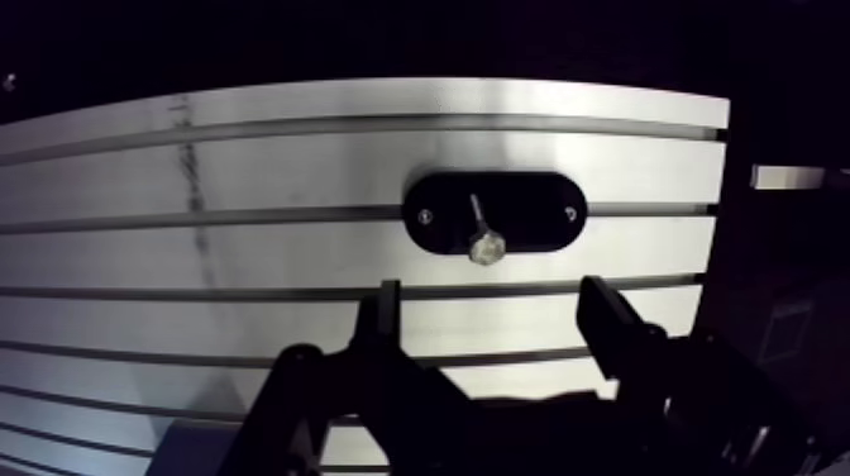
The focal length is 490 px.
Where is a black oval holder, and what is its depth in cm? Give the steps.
Location: (533, 201)
Edge pixels: (402, 212), (587, 212)
Apparent size = 587 - 402 = 185 px
Physical size ≈ 10.5 cm
Depth = focal length · physical size / apparent size = 490 · 10.5 / 185 = 27.8 cm
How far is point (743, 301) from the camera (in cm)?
30.3
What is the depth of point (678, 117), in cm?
25.5
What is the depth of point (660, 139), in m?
0.260
